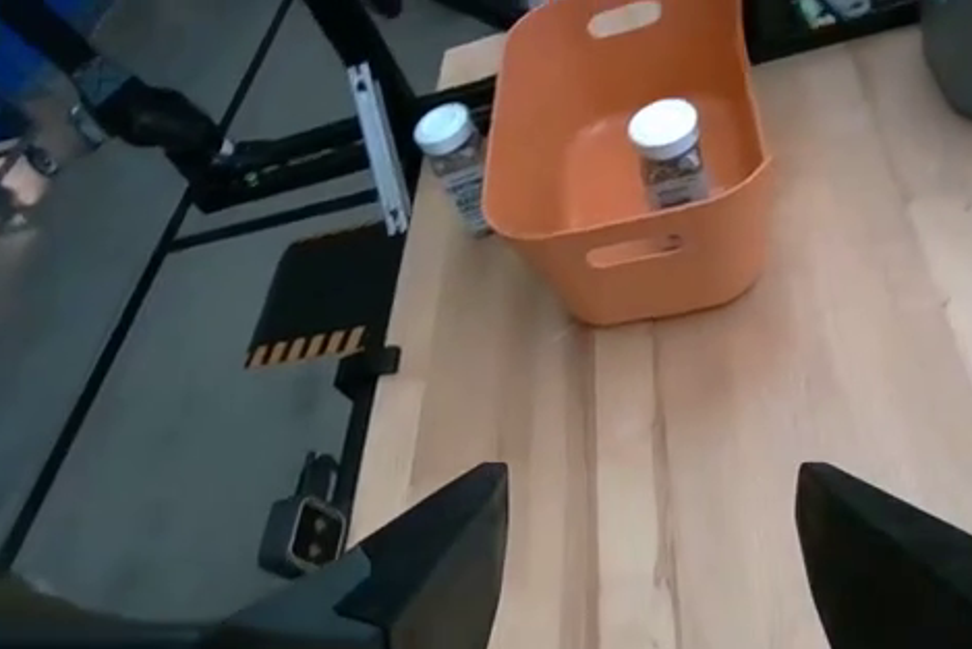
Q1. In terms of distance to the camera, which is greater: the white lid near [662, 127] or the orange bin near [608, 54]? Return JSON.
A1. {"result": "orange bin"}

